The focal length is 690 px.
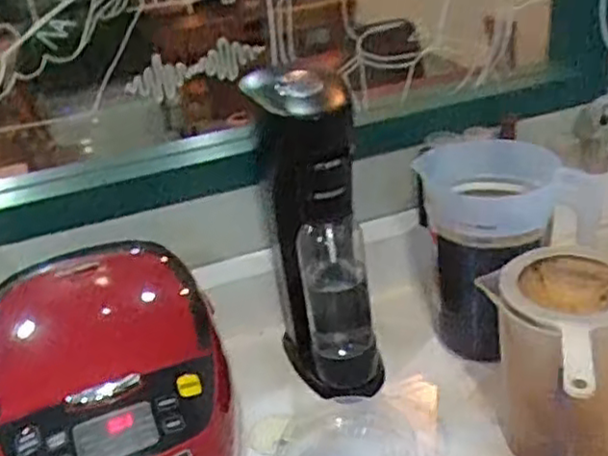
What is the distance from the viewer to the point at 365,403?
85.3cm

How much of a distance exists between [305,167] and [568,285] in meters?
0.311

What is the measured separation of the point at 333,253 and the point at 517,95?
47.6 cm

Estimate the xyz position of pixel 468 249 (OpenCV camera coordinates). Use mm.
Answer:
(203, 27, 841)

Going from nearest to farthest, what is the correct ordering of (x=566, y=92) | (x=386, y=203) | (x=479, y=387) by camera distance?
(x=479, y=387), (x=386, y=203), (x=566, y=92)

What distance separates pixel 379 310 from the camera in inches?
41.21

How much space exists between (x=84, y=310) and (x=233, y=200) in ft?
0.815

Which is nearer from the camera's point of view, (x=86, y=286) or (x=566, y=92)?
(x=86, y=286)

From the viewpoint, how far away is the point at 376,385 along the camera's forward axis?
2.960 ft

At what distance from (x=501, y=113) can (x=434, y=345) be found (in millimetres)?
400

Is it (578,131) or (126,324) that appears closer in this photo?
(126,324)

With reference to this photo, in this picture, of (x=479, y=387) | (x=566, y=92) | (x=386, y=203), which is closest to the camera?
(x=479, y=387)

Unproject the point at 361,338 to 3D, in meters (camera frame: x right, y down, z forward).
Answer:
(0.074, 0.143, 0.891)

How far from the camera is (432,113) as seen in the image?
101.2 centimetres

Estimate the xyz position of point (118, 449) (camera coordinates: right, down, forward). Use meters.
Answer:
(-0.170, 0.203, 0.633)

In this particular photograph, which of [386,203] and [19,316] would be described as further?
[386,203]

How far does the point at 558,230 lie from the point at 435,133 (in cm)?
26.3

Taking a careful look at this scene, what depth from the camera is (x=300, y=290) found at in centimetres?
86.4

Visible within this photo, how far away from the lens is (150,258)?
870mm

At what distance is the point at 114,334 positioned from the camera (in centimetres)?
95.1

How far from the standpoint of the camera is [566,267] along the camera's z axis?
0.731 m

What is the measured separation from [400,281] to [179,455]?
0.535m

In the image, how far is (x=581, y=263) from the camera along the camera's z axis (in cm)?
72.9
